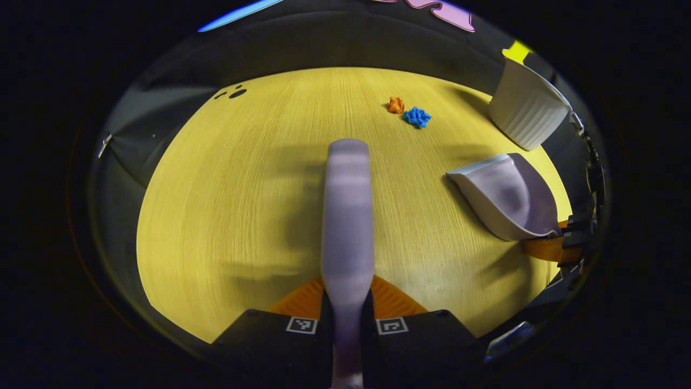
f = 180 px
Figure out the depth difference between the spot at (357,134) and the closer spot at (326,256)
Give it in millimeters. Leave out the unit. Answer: 116
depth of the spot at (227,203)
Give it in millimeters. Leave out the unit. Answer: 171
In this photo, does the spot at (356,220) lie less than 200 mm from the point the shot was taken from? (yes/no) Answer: yes
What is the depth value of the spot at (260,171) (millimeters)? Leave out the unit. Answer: 191
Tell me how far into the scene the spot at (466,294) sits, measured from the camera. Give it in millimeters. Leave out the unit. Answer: 124
